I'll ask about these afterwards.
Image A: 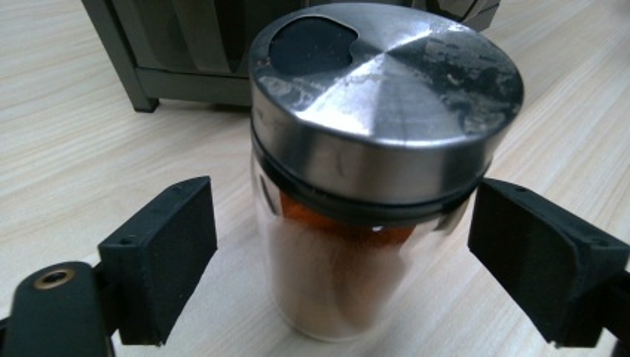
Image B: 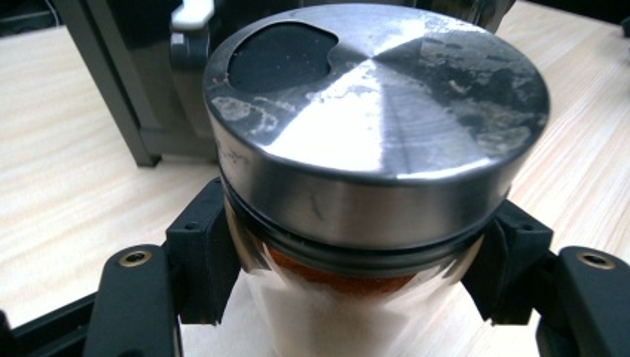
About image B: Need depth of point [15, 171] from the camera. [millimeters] About 210 mm
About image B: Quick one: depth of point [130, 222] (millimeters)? About 187 mm
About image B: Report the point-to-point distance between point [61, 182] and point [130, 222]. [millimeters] About 63 mm
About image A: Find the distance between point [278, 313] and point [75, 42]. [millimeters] About 302 mm
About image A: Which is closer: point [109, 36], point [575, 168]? Point [109, 36]
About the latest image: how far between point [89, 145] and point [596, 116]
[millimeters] About 430 mm
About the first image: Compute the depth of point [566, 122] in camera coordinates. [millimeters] About 253 mm
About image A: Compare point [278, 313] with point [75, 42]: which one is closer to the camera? Point [278, 313]
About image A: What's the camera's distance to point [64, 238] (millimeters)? About 161 mm
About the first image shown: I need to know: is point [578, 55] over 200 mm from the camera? Yes
